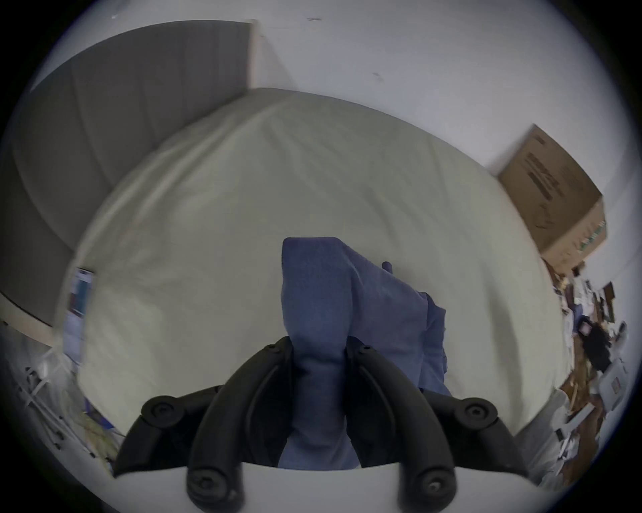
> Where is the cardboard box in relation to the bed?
The cardboard box is next to the bed, by the wall on the right.
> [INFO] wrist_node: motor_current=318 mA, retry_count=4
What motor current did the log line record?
The log line recorded a motor current of 318 mA.
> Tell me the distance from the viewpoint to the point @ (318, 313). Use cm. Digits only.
10.7
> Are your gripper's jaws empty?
No, there is a piece of blue fabric between them.
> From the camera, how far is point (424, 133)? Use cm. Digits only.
69.5
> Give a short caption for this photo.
Gripper holding blue fabric over a bed
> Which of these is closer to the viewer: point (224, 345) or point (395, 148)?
point (224, 345)
